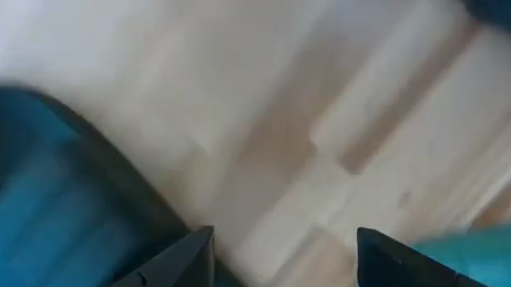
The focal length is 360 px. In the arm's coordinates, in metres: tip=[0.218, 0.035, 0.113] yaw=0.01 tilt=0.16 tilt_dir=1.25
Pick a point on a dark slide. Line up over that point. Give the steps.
Dark slide: at (68, 219)
Where the gripper would land: (265, 174)
Error right in the image ≈ -0.101 m
Error up in the image ≈ -0.011 m
Image right, in the arm's axes = (cos(yaw), sin(yaw)) = (cos(0.01), sin(0.01)) = (1.000, 0.010)
Image up, in the arm's axes = (-sin(yaw), cos(yaw)) = (-0.010, 1.000)
Move = error right · image right + error up · image up = -0.101 · (1.000, 0.010) + (-0.011) · (-0.010, 1.000) = (-0.101, -0.012) m
New position = tip + move = (0.218, 0.035) + (-0.101, -0.012) = (0.117, 0.023) m
Distance to move = √((-0.101)² + (-0.012)²) = 0.102 m
Lined up to begin with (within 0.02 m)? 0.102 ≥ 0.02, so no
